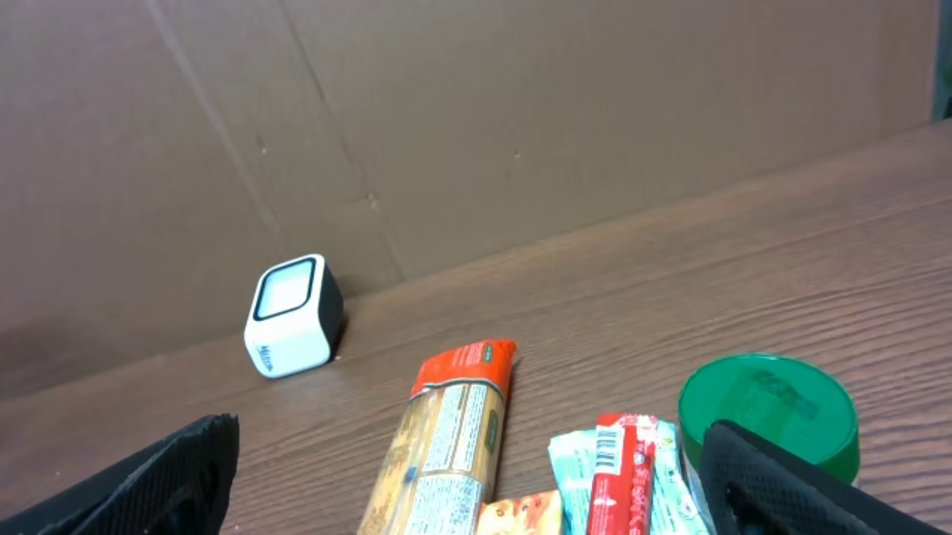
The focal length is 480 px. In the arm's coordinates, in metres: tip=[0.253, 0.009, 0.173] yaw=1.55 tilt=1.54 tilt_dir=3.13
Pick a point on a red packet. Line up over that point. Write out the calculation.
Red packet: at (626, 431)
Spot straight below the gripper: below the picture
Error right in the picture ≈ 0.039 m
Error up in the picture ≈ 0.132 m
Picture right, in the arm's axes = (cos(yaw), sin(yaw)) = (cos(1.55), sin(1.55)) = (0.021, 1.000)
Picture up, in the arm's axes = (-sin(yaw), cos(yaw)) = (-1.000, 0.021)
Move = error right × picture right + error up × picture up = 0.039 × (0.021, 1.000) + 0.132 × (-1.000, 0.021) = (-0.131, 0.042) m
New position = tip + move = (0.253, 0.009) + (-0.131, 0.042) = (0.122, 0.051) m
Distance to move = √((-0.131)² + 0.042²) = 0.138 m
Already lined up (within 0.02 m)? 0.138 ≥ 0.02, so no
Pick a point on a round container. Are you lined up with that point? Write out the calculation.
Round container: at (762, 391)
Spot straight below the gripper: below the picture
Error right in the picture ≈ 0.095 m
Error up in the picture ≈ 0.091 m
Picture right, in the arm's axes = (cos(yaw), sin(yaw)) = (cos(1.55), sin(1.55)) = (0.021, 1.000)
Picture up, in the arm's axes = (-sin(yaw), cos(yaw)) = (-1.000, 0.021)
Move = error right × picture right + error up × picture up = 0.095 × (0.021, 1.000) + 0.091 × (-1.000, 0.021) = (-0.089, 0.097) m
New position = tip + move = (0.253, 0.009) + (-0.089, 0.097) = (0.164, 0.106) m
Distance to move = √((-0.089)² + 0.097²) = 0.132 m
Lined up (within 0.02 m)? 0.132 ≥ 0.02, so no
